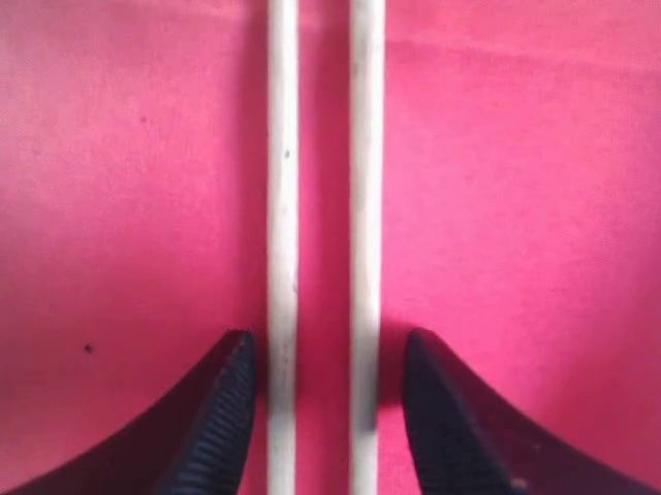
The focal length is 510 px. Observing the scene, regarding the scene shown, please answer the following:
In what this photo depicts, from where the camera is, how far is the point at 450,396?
8.7 cm

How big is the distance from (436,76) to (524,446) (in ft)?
0.237

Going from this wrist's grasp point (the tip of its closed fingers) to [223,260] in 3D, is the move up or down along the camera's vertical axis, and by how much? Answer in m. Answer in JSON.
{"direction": "up", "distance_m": 0.026}

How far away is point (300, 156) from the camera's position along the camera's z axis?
112 millimetres

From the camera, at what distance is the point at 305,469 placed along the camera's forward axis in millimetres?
127

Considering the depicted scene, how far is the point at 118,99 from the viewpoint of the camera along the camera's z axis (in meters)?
0.110

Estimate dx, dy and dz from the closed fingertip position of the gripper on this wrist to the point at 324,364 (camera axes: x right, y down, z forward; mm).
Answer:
(-2, -1, 2)

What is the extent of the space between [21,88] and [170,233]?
4.4 cm

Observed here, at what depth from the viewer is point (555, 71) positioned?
0.351ft

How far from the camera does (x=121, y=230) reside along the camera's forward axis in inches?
4.59

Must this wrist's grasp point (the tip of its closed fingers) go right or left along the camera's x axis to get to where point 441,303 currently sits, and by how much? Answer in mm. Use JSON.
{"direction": "right", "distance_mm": 25}

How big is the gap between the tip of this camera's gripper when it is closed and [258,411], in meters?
0.022

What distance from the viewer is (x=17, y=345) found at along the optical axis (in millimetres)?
123

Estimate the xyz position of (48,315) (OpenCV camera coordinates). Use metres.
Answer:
(-0.066, 0.021, 0.121)

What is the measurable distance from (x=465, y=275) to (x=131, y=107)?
83 mm

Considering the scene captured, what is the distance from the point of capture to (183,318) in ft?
0.397

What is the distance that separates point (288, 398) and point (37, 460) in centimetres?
6.8

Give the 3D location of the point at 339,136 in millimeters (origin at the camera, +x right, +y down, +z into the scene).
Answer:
(2, -20, 111)

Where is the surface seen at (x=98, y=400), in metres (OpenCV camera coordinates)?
(-0.056, 0.043, 0.126)

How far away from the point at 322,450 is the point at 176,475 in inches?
2.74

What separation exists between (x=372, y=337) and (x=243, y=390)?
31 millimetres

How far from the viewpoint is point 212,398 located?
0.085m
